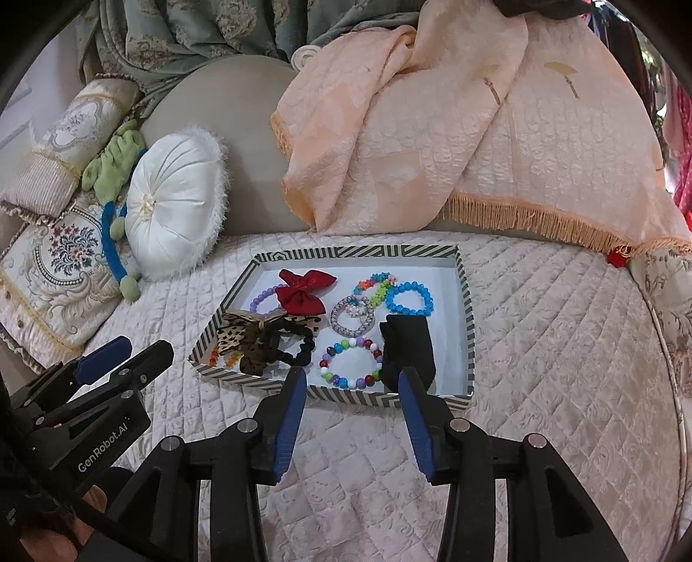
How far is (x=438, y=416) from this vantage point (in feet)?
0.27

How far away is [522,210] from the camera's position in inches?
13.86

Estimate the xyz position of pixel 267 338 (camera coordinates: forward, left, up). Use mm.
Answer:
(314, 99, -38)

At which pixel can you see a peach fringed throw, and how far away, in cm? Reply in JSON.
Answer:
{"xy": [454, 152], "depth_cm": 32.8}

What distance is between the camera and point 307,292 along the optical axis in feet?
1.16

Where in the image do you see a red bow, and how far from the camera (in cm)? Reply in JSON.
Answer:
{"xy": [302, 291], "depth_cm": 34.4}

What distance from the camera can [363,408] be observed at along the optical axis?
0.25 m

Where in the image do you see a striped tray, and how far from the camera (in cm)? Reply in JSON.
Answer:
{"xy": [354, 251], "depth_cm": 39.2}

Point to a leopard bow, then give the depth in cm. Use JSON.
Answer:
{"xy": [236, 333], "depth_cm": 33.9}

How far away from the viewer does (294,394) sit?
99 mm

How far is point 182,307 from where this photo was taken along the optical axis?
445 millimetres

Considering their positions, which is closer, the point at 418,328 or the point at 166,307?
the point at 418,328

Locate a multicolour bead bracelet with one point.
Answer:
(350, 361)

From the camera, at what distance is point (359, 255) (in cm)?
39.5

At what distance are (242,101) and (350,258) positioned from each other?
0.45 meters

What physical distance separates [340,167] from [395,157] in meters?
0.10

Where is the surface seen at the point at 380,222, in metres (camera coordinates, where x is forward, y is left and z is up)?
(0.455, -0.057, 0.149)

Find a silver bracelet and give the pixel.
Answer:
(350, 319)

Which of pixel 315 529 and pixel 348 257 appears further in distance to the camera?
pixel 348 257

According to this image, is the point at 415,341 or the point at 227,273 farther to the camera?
the point at 227,273

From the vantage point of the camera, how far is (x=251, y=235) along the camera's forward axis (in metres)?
0.63

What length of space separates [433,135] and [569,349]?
35.4cm

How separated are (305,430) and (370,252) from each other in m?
0.26
